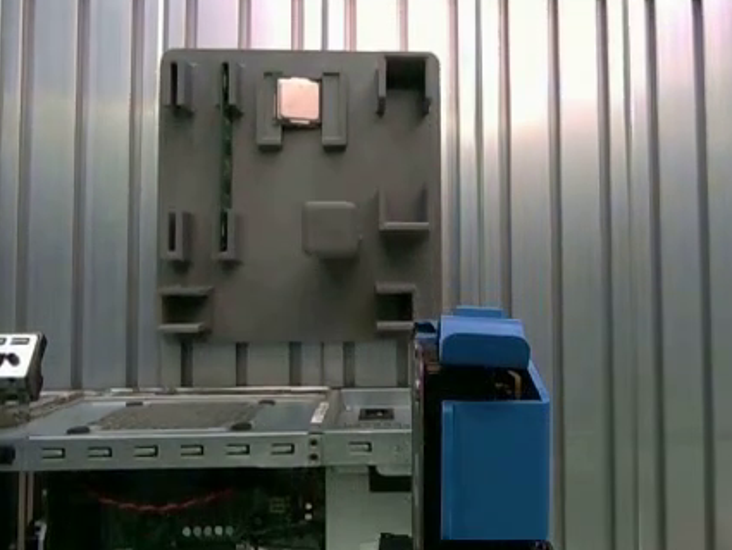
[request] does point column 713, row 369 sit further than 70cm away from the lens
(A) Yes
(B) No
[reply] B
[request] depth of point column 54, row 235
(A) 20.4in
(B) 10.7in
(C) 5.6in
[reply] A
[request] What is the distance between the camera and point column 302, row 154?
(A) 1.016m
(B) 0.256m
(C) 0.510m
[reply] C
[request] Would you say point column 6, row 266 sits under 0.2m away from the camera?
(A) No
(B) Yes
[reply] A
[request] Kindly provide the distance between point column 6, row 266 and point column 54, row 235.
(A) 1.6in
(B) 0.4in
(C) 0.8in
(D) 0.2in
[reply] A
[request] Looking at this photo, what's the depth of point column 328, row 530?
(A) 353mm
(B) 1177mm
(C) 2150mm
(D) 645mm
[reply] A
